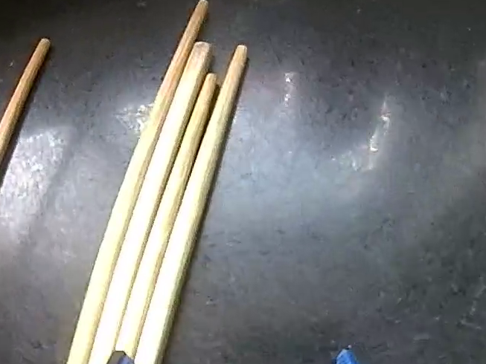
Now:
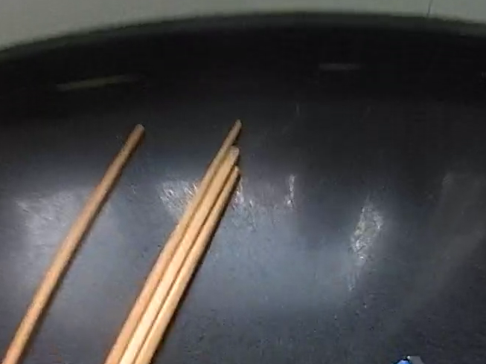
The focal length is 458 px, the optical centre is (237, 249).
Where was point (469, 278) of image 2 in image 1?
out of view
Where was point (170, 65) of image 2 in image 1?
out of view
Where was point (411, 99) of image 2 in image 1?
out of view
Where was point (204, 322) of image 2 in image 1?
out of view
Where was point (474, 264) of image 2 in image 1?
out of view
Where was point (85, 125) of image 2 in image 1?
out of view
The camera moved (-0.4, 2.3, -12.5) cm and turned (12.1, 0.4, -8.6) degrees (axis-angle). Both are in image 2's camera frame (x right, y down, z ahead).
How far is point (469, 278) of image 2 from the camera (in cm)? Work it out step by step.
In image 1: out of view, so can't triangulate
Estimated depth ≈ 24.5 cm
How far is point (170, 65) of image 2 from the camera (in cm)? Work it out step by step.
In image 1: out of view, so can't triangulate
Estimated depth ≈ 32.6 cm
